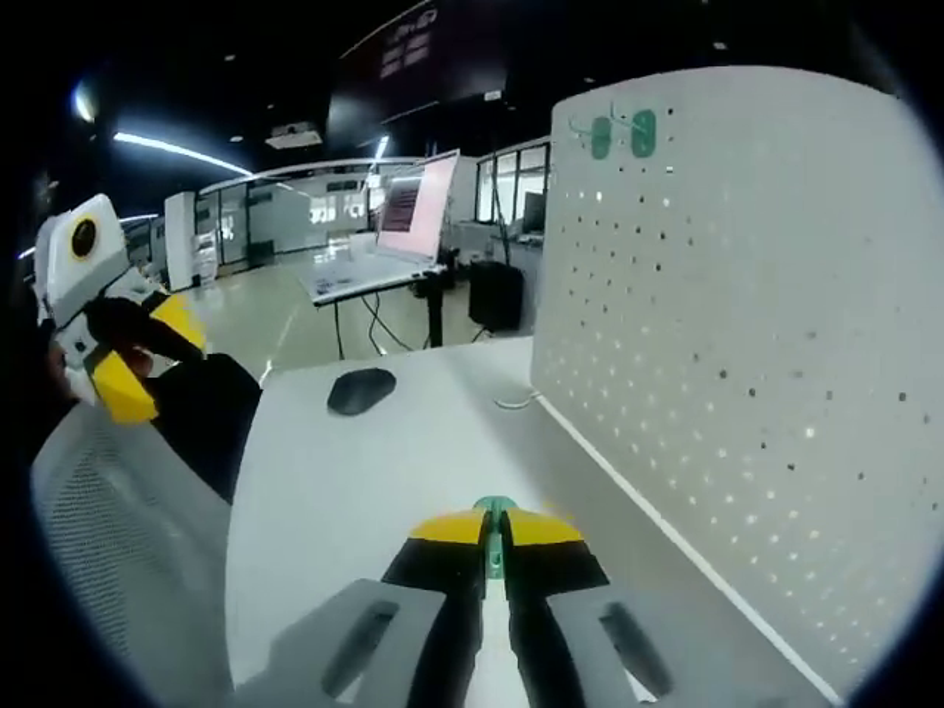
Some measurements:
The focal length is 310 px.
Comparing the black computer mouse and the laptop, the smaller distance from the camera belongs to the black computer mouse.
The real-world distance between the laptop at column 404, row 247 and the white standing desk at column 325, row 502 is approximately 581 mm.
